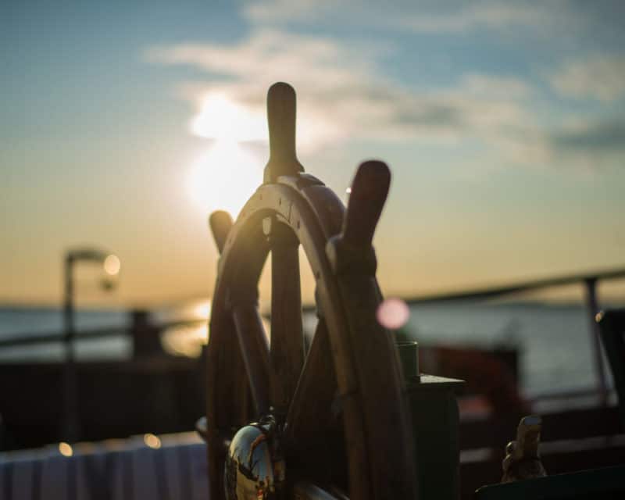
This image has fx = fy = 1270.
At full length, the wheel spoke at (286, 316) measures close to 0.3 m.
